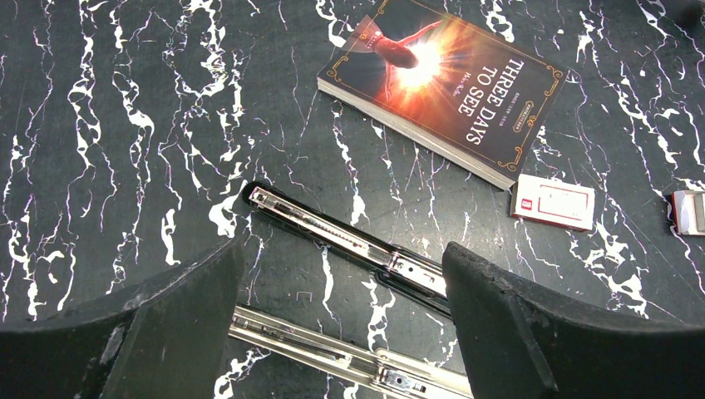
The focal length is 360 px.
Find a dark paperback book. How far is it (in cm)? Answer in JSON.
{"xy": [424, 71], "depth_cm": 35.6}
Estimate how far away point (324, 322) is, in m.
0.31
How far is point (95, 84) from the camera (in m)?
0.38
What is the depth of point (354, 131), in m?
0.35
